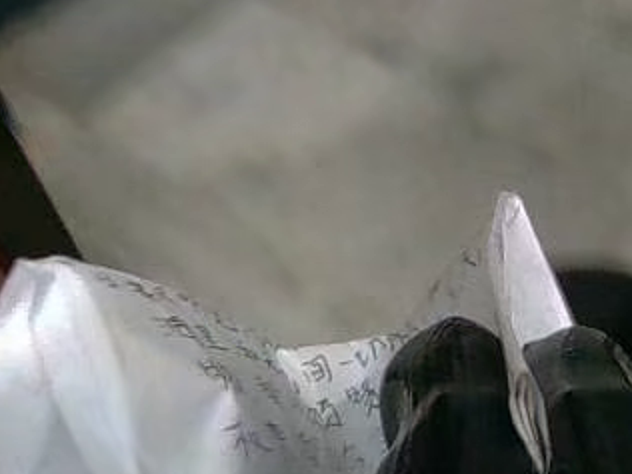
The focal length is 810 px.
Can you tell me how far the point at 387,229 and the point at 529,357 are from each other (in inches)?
31.29

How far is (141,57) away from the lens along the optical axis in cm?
101.4

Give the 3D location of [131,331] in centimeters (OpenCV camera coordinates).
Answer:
(-1.9, 1.0, 8.7)

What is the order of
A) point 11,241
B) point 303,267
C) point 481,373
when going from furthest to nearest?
1. point 303,267
2. point 11,241
3. point 481,373

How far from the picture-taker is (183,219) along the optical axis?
896 millimetres

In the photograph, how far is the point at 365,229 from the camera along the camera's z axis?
2.881ft

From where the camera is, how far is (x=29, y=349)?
3.37 inches

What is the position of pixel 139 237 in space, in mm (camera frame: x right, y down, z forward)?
(-181, 3, 889)

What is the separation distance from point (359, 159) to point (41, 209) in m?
0.474

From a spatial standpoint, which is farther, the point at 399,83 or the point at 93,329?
the point at 399,83

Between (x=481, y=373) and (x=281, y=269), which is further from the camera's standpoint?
(x=281, y=269)

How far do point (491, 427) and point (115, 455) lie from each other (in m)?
0.038

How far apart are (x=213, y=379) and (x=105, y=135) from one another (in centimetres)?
90.2

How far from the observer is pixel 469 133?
3.079ft

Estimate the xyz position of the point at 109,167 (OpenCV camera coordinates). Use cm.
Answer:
(-21.9, -7.2, 93.6)

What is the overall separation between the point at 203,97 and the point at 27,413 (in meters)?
0.917

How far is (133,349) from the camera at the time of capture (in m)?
0.086

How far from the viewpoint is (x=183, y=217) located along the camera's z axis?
89.8cm

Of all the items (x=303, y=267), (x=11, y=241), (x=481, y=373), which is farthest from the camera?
(x=303, y=267)

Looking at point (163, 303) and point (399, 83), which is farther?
point (399, 83)

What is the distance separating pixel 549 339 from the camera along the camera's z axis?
0.088m

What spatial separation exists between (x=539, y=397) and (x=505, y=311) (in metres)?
0.025

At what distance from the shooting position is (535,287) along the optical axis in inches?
4.09
